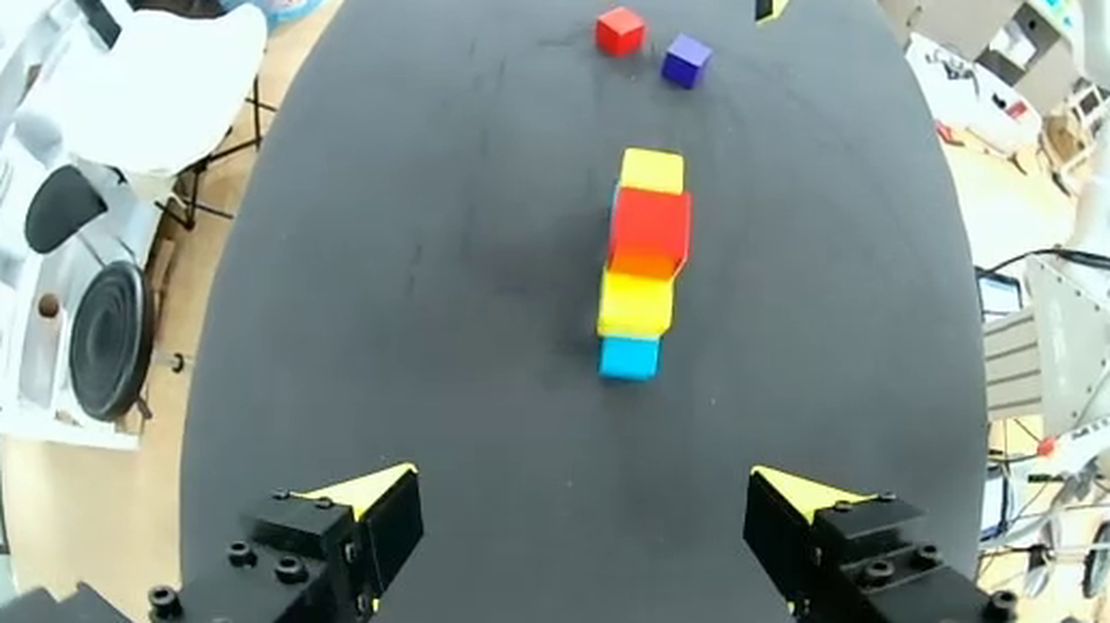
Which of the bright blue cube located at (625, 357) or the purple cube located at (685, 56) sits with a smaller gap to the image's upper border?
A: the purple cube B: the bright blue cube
A

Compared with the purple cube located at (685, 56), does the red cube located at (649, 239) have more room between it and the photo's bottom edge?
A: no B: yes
A

